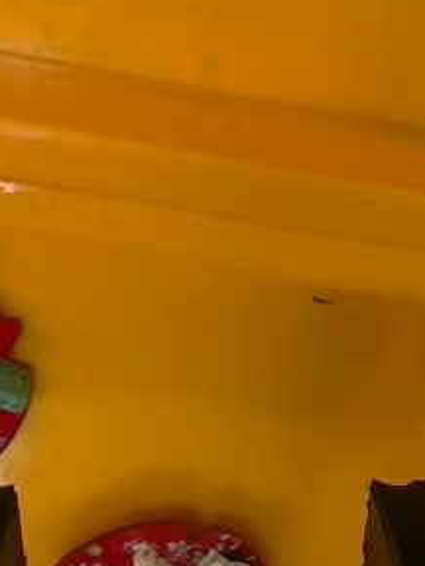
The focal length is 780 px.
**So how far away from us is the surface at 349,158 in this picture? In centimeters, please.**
21.8 cm

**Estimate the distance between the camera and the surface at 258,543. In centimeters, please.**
33.2 cm

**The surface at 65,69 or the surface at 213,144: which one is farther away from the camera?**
The surface at 65,69

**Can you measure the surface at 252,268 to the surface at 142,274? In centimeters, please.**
7.6 cm

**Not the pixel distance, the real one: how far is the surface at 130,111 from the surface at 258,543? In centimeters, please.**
19.5 cm

